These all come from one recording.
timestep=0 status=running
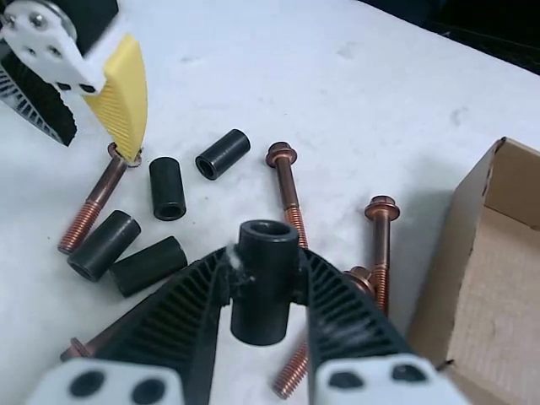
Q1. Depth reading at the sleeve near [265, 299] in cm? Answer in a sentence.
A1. Measured from the camera, the sleeve near [265, 299] is 12.2 cm away.

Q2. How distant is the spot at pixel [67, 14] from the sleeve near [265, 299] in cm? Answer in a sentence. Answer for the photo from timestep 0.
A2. distance from the sleeve near [265, 299] to the spot at pixel [67, 14] is roughly 11.4 cm

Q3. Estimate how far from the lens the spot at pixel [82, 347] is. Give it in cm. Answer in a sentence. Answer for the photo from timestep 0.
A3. In camera coordinates, the spot at pixel [82, 347] has a depth of 16.3 cm.

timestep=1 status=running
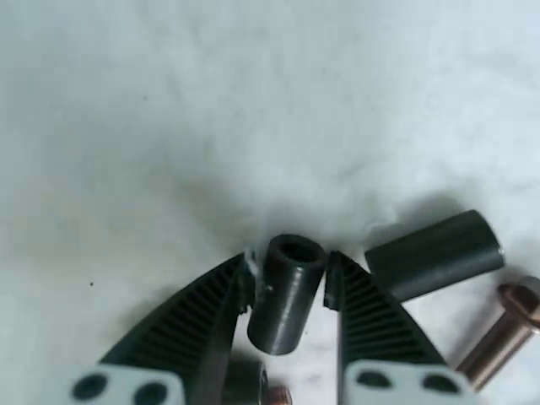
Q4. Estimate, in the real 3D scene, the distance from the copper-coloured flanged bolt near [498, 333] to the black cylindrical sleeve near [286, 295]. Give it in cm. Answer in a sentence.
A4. The actual distance between the copper-coloured flanged bolt near [498, 333] and the black cylindrical sleeve near [286, 295] is close to 6.9 cm.

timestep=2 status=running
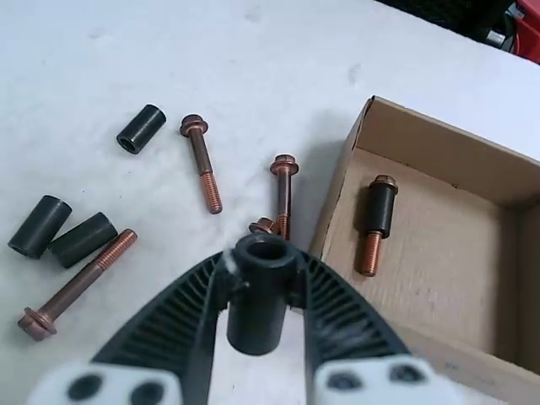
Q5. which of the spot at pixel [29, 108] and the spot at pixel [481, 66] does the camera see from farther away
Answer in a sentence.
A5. As for the spot at pixel [29, 108] and the spot at pixel [481, 66], the farther away is the spot at pixel [481, 66].

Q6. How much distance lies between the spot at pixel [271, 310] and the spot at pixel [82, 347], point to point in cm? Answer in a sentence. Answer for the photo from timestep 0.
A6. Measured point to point, the spot at pixel [271, 310] and the spot at pixel [82, 347] are 9.4 cm apart.

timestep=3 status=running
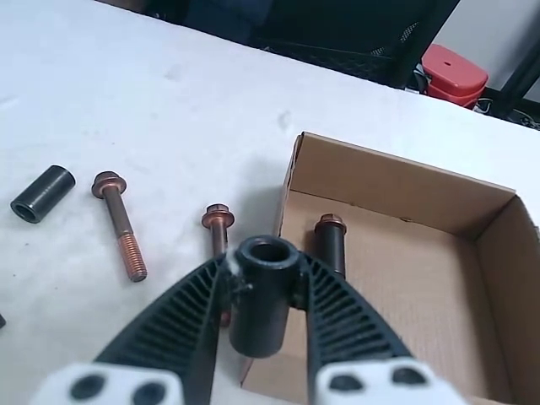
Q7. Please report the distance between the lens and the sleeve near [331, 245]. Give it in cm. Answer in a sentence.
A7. The distance between the lens and the sleeve near [331, 245] is 28.9 cm.

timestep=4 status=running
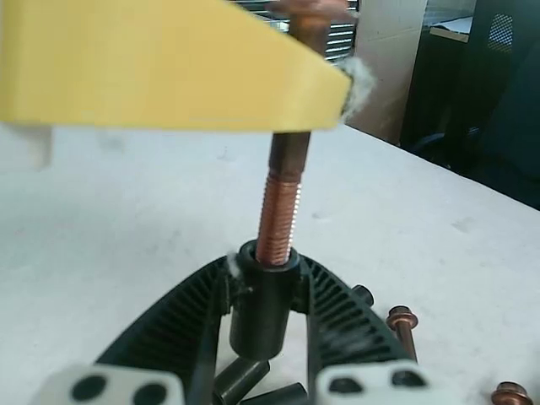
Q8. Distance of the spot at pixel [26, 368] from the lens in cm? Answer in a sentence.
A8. From where the picture was taken, the spot at pixel [26, 368] is about 26.0 cm away.

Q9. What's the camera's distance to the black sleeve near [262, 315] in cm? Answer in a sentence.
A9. The camera depth at the black sleeve near [262, 315] is 12.3 cm.

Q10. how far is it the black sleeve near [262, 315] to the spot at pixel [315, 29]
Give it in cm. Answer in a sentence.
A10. The segment joining the black sleeve near [262, 315] and the spot at pixel [315, 29] has a length of 8.5 cm.

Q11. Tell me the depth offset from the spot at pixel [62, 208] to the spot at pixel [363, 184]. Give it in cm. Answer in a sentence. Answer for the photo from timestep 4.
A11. From the viewpoint, the spot at pixel [363, 184] is farther than the spot at pixel [62, 208] by approximately 8.8 cm.

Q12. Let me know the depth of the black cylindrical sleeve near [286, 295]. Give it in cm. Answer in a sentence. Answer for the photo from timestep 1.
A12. In camera coordinates, the black cylindrical sleeve near [286, 295] has a depth of 11.3 cm.

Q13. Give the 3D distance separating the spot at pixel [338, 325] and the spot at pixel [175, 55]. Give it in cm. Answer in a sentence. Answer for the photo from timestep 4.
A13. The distance separating the spot at pixel [338, 325] and the spot at pixel [175, 55] is roughly 7.1 cm.

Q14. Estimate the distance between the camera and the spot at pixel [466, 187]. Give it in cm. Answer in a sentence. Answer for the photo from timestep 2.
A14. The camera depth at the spot at pixel [466, 187] is 30.6 cm.

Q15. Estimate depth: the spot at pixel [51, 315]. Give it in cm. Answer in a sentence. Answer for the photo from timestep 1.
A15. Looking through the camera, the spot at pixel [51, 315] is about 13.7 cm away.

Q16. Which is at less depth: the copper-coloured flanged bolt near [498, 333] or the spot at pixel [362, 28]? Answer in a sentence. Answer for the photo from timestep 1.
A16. In the depth comparison of the copper-coloured flanged bolt near [498, 333] and the spot at pixel [362, 28], the closer one is the spot at pixel [362, 28].

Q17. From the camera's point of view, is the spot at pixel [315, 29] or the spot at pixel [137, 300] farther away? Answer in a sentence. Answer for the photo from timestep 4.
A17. Between the spot at pixel [137, 300] and the spot at pixel [315, 29], the more distant from the lens is the spot at pixel [137, 300].

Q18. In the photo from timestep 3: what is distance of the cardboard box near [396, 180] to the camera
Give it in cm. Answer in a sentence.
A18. The z-distance from the camera to the cardboard box near [396, 180] is 32.0 cm.

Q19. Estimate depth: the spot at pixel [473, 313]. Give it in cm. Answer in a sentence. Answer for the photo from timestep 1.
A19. The range from the camera to the spot at pixel [473, 313] is 13.1 cm.

